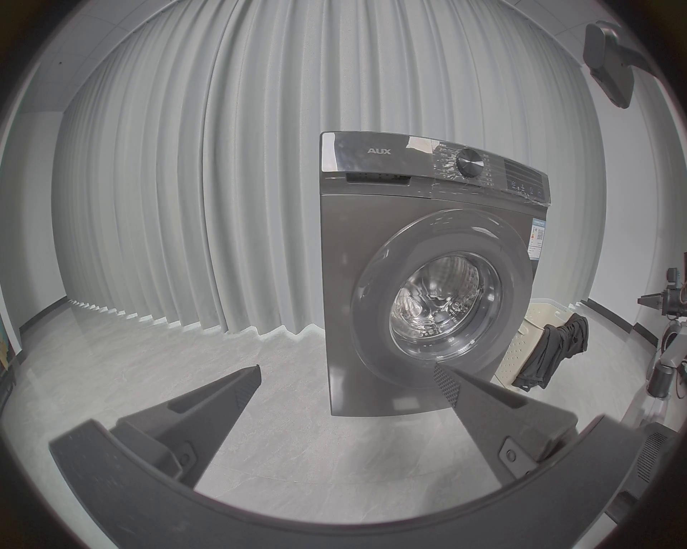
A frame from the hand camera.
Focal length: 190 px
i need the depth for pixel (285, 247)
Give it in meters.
0.867 m

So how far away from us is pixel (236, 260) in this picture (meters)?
0.919 m

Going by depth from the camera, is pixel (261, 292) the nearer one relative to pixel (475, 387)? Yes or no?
no

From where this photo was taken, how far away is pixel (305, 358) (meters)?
0.864 m

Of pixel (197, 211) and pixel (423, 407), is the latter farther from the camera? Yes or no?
no

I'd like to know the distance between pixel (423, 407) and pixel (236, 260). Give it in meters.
1.085 m

